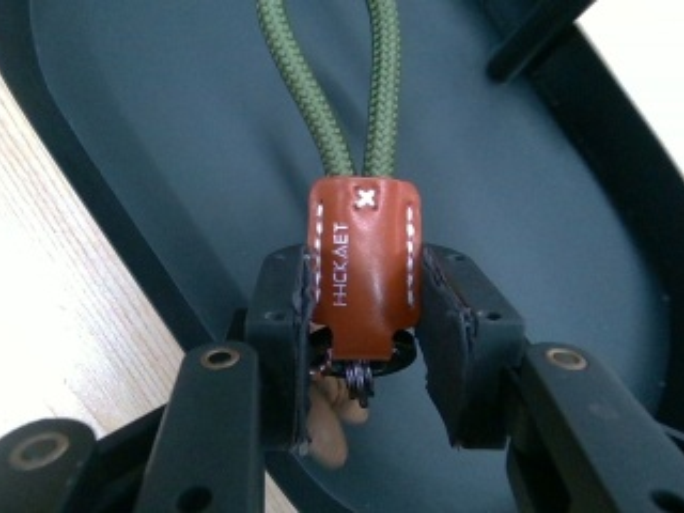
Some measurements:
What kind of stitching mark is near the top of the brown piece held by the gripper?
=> There is a white X-shaped stitch near the top.
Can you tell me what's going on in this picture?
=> A dark gripper is holding a brown leather-like piece attached to a looped cord, above a dark tray on a light wood-grain surface.
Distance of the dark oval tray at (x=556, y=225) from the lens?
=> approximately 17.1 centimetres
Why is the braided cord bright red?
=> It's not red; the cord is green.
